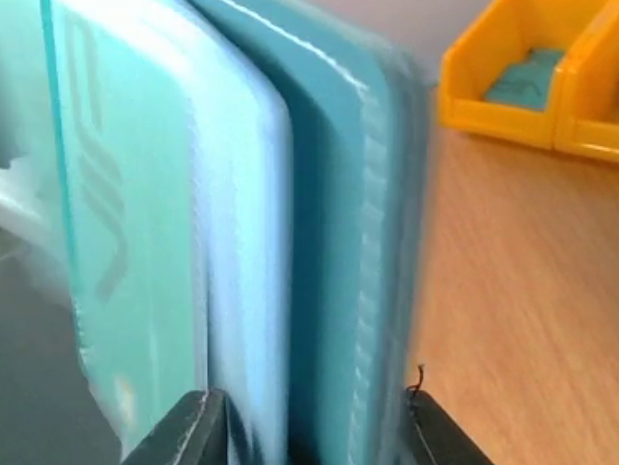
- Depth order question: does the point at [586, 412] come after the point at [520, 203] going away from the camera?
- nope
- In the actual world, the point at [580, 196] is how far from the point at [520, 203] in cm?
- 4.7 cm
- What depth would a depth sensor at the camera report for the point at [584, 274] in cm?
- 48.5 cm
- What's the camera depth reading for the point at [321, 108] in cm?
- 7.4 cm
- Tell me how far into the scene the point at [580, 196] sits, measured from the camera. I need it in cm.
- 53.1 cm
